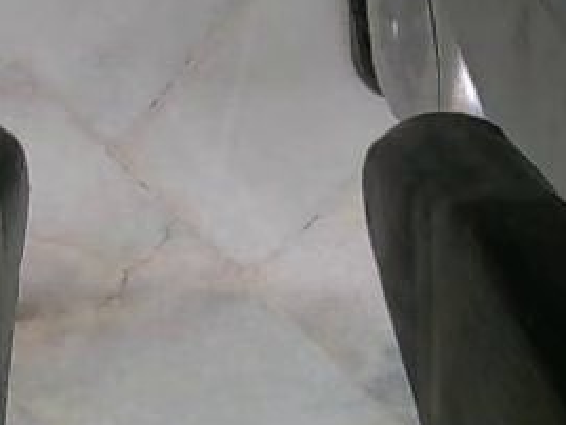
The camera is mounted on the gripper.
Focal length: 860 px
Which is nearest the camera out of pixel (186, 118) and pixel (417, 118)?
pixel (417, 118)
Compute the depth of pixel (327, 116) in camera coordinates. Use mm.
619
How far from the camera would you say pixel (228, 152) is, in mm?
633
